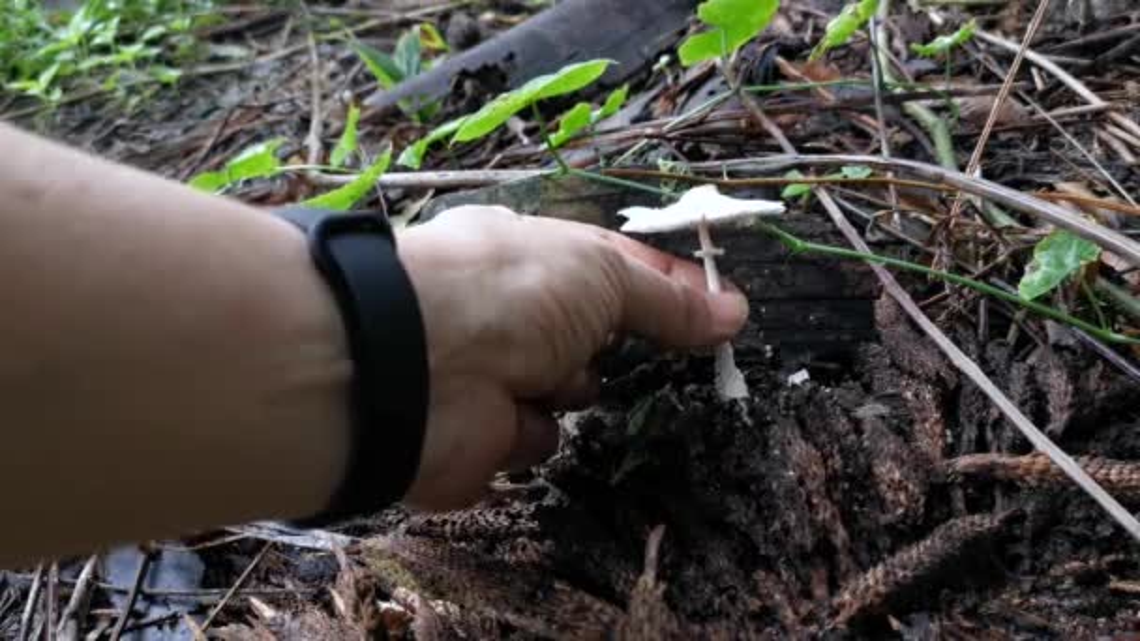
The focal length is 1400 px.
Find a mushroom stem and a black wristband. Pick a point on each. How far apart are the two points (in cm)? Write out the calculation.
Mushroom stem: at (724, 349), depth ≈ 36.6 cm
Black wristband: at (374, 358), depth ≈ 28.1 cm
Offset in the image plane ≈ 8.0 cm
Depth offset = 36.6 − 28.1 = 8.5 cm
Distance = √(offset in the image plane² + depth offset²) = √(8.0² + 8.5²) = 11.7 cm
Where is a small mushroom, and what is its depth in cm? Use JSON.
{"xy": [702, 218], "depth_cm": 34.9}
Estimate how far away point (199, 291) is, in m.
0.261
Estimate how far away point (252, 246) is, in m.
0.273
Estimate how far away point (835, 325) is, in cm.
38.8
